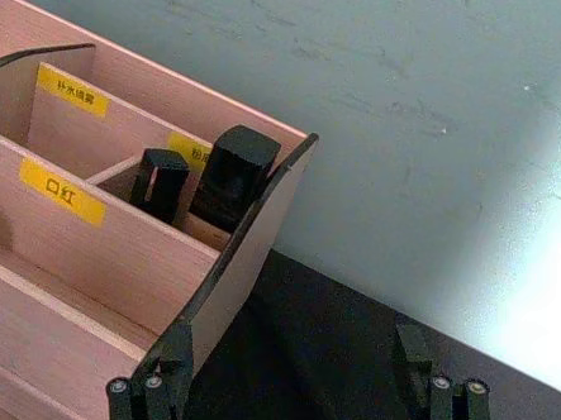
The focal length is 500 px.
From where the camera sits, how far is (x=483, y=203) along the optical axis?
0.399 metres

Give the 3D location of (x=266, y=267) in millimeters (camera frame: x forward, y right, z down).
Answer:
(417, -12, 47)

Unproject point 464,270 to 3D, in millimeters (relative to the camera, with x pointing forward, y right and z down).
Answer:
(426, 155, 50)

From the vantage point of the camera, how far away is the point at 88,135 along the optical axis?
0.296 metres

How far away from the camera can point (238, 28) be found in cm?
39.0

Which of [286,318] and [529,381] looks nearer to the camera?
[286,318]

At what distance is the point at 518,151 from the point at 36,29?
36.4 centimetres

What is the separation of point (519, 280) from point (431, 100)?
16.9cm

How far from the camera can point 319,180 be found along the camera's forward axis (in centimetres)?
42.7

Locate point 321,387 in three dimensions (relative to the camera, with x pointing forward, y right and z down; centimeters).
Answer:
(32.8, 2.6, 11.4)

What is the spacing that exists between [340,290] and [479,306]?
12.2cm

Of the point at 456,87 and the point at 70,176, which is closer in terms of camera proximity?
the point at 70,176

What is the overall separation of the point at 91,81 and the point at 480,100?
28.2 cm

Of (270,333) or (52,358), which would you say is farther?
(270,333)

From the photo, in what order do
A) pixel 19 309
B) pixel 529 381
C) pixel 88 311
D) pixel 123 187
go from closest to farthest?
pixel 19 309
pixel 88 311
pixel 123 187
pixel 529 381

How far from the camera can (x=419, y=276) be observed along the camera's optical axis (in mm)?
440

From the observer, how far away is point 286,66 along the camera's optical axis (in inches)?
15.48

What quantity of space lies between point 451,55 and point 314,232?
0.609 ft

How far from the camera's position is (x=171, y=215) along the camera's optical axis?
261 millimetres

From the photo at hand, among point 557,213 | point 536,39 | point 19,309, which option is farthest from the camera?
point 557,213

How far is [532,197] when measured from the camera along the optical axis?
388 mm

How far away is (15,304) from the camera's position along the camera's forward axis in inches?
7.62

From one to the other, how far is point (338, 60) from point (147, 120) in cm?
17.1
